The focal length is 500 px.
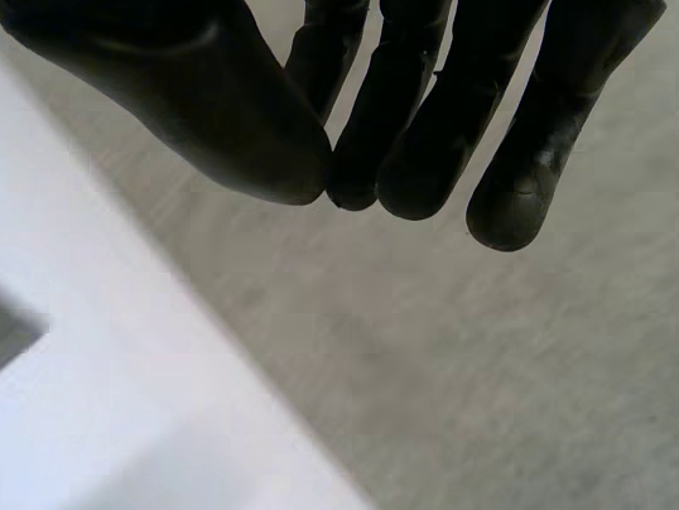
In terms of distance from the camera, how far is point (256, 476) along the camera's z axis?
60.2 cm

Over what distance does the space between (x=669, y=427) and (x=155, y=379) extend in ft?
2.086

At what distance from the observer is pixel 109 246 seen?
70.5 cm

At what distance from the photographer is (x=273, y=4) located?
0.705 m

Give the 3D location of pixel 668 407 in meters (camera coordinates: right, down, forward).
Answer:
(0.413, 0.191, 0.614)

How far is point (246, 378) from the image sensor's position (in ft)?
2.391

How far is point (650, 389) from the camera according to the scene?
2.029ft

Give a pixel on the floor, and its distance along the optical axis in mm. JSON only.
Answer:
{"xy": [554, 391], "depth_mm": 652}

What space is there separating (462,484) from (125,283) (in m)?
0.543

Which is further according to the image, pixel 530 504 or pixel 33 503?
pixel 530 504

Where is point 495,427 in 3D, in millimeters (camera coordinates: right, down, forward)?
(213, 236, 678)

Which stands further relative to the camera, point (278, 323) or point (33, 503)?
point (278, 323)

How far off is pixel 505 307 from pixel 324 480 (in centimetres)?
34.6

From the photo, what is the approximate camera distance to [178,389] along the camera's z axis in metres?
0.605

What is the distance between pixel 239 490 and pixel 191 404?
0.376 feet

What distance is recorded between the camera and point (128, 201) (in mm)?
800

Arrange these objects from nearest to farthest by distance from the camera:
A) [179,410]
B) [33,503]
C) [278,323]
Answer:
[33,503] → [179,410] → [278,323]

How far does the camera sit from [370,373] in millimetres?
720
